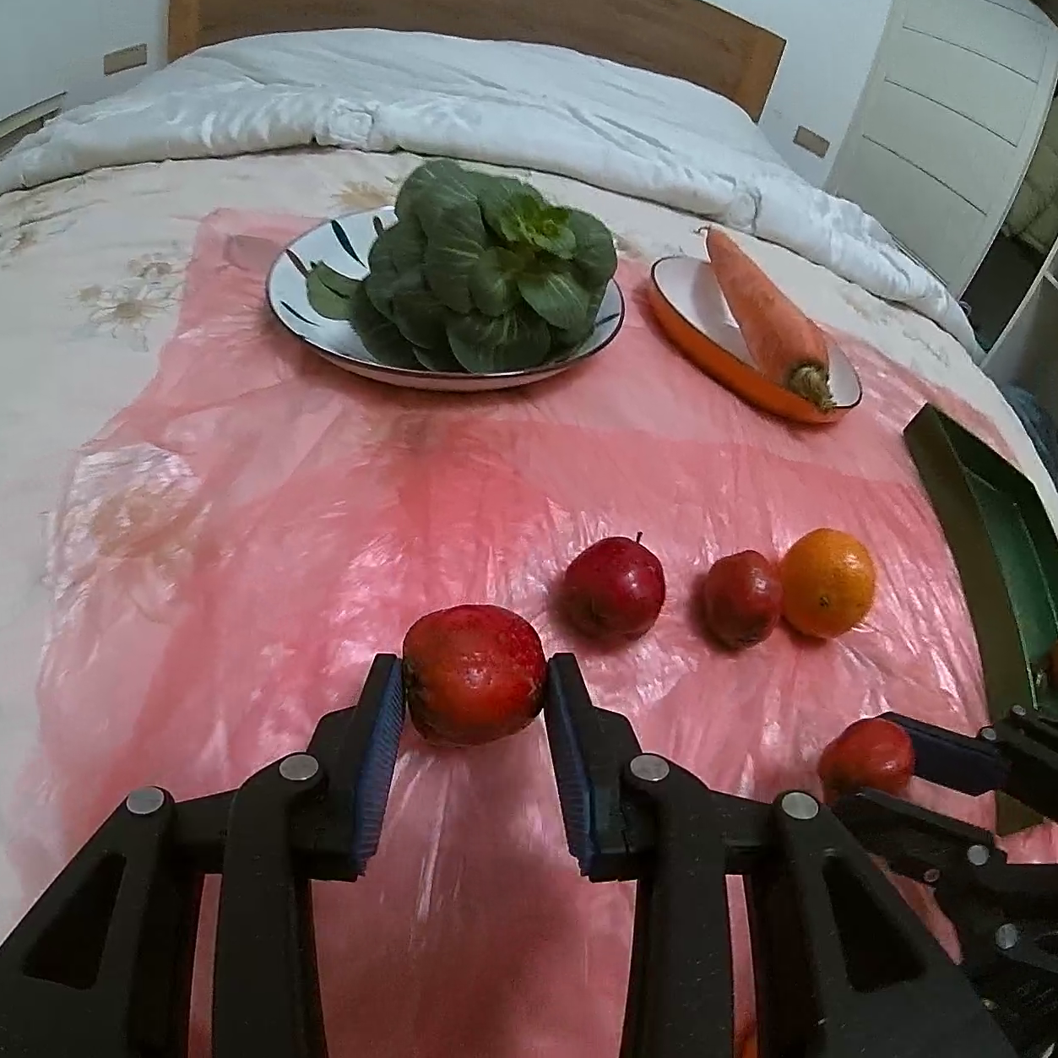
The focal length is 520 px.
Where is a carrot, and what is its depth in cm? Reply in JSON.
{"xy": [763, 304], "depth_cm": 26.9}
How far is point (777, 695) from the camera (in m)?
0.160
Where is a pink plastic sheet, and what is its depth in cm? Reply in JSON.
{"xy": [299, 507], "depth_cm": 17.0}
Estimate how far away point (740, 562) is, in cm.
16.3
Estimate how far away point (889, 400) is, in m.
0.318
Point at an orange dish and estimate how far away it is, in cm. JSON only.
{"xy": [738, 363], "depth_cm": 25.3}
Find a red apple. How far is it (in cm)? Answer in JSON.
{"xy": [474, 673], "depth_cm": 11.3}
